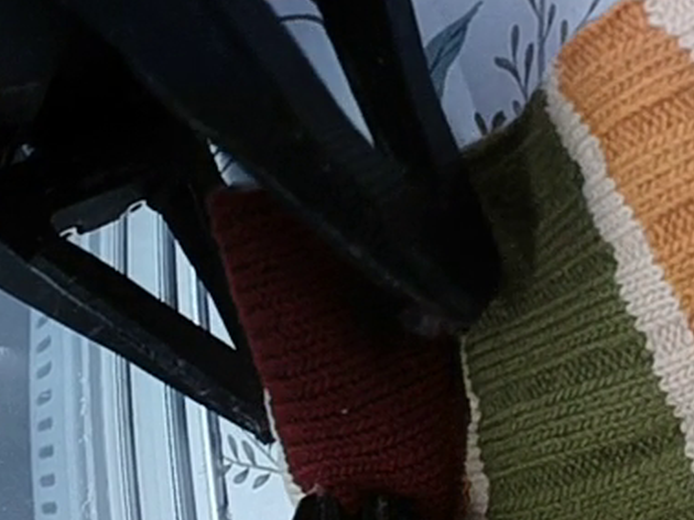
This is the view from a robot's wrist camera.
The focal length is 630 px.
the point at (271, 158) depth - 72 millimetres
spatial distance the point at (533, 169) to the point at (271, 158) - 41 millimetres
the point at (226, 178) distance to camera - 146 millimetres
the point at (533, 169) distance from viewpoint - 89 millimetres
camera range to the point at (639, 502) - 72 millimetres
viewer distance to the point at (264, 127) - 69 millimetres
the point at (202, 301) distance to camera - 166 millimetres
